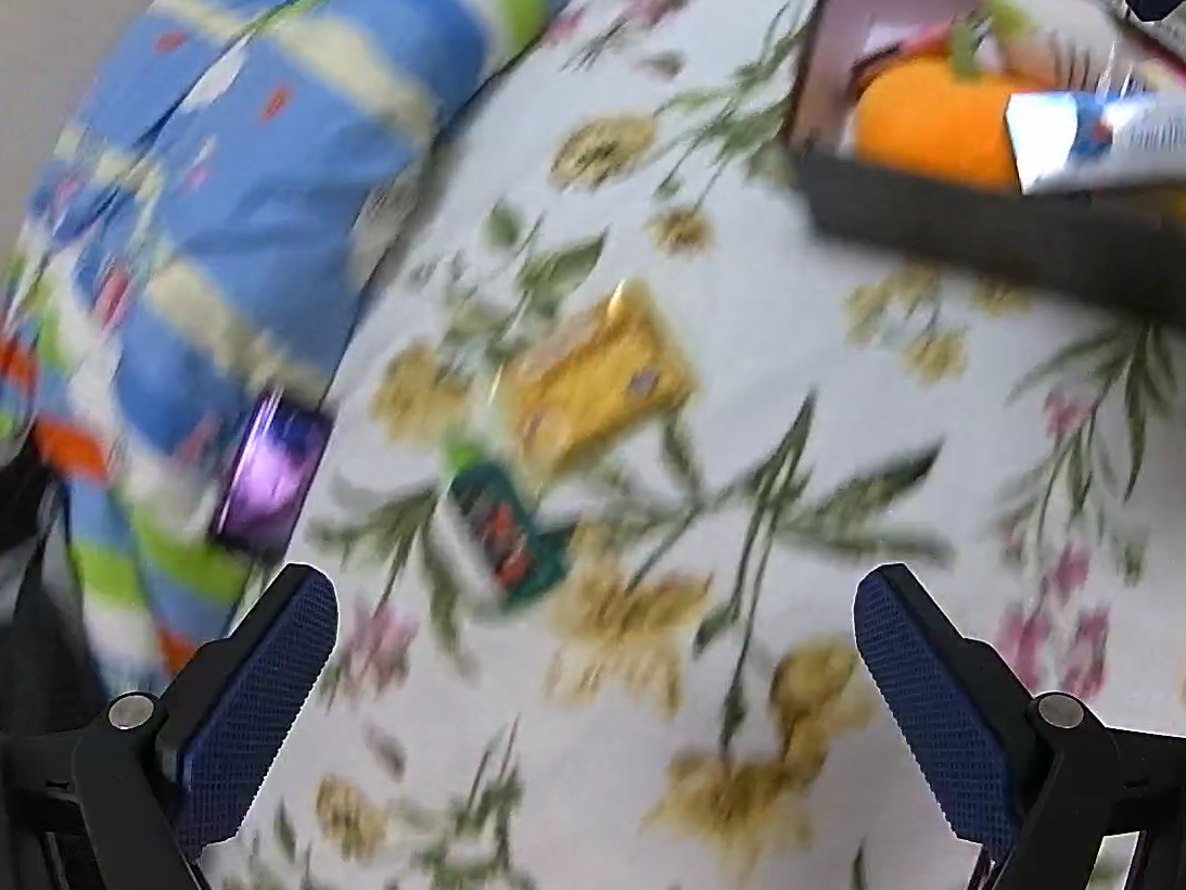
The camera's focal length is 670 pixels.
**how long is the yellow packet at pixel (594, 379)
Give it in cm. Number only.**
13.8

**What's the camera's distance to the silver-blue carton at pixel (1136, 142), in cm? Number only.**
22.7

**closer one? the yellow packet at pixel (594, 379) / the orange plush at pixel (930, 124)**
orange plush

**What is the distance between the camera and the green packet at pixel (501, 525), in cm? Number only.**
46.6

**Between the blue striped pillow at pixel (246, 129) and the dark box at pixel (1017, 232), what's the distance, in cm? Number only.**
57.8

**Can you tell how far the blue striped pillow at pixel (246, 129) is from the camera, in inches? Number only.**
19.3

